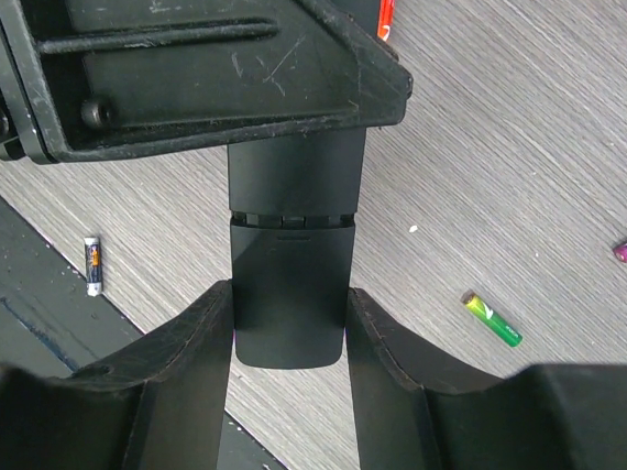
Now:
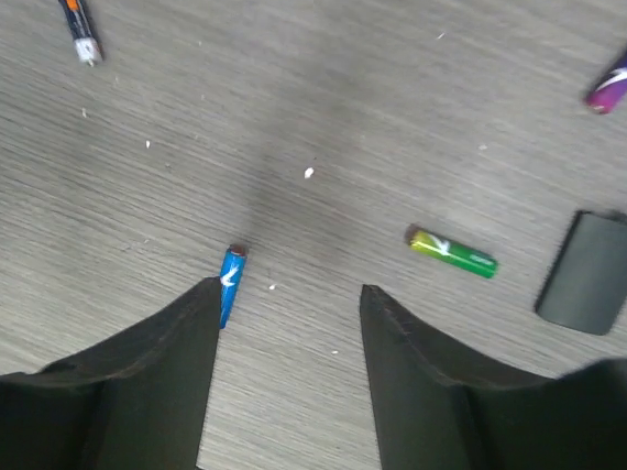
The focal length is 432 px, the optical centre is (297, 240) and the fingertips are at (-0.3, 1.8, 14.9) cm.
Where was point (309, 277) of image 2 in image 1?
[384, 301]
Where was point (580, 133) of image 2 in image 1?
[604, 269]
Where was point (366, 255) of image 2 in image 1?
[430, 300]
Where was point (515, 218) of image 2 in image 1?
[542, 311]
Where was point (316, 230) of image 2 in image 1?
[402, 269]
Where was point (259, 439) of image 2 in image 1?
[294, 413]
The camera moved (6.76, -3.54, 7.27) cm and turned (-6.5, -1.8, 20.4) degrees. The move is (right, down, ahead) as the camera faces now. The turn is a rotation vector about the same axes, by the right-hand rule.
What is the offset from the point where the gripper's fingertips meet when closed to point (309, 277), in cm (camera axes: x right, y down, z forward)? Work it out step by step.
Match in image 1: (384, 301)
Lens distortion: small
Corrected for the turn = (384, 301) rotated by (6.5, 1.8, -20.4) degrees = (405, 216)
Disparity in x = 405 - 309 = 96 px
Pixels from centre = 405 - 297 = 108 px
Depth = (focal length × move right - pixels from centre × move ahead) / disparity = (432 × 6.76 - 108 × 7.27) / 96 = (2920.32 - 785.16) / 96 = 2135.16 / 96 = 22.2 cm
Right of the camera = (x - centre x) × depth / focal length = (309 - 297) × 22.2 / 432 = 0.6 cm
Down from the camera = (y - centre y) × depth / focal length = (277 - 240) × 22.2 / 432 = 1.9 cm
From the fingertips = (right, down, depth) - fingertips = (0.6, 1.9, 22.2) - (-0.3, 1.8, 14.9) = (0.9, 0.1, 7.3) cm
Between the fingers? no
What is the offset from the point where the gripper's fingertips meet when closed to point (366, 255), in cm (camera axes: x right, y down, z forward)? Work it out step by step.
Match in image 1: (430, 300)
Lens distortion: small
Corrected for the turn = (430, 300) rotated by (6.5, 1.8, -20.4) degrees = (448, 199)
Disparity in x = 448 - 366 = 82 px
Pixels from centre = 448 - 297 = 151 px
Depth = (focal length × move right - pixels from centre × move ahead) / disparity = (432 × 6.76 - 151 × 7.27) / 82 = (2920.32 - 1097.77) / 82 = 1822.55 / 82 = 22.2 cm
Right of the camera = (x - centre x) × depth / focal length = (366 - 297) × 22.2 / 432 = 3.5 cm
Down from the camera = (y - centre y) × depth / focal length = (255 - 240) × 22.2 / 432 = 0.8 cm
From the fingertips = (right, down, depth) - fingertips = (3.5, 0.8, 22.2) - (-0.3, 1.8, 14.9) = (3.8, -1.0, 7.3) cm
Between the fingers? no
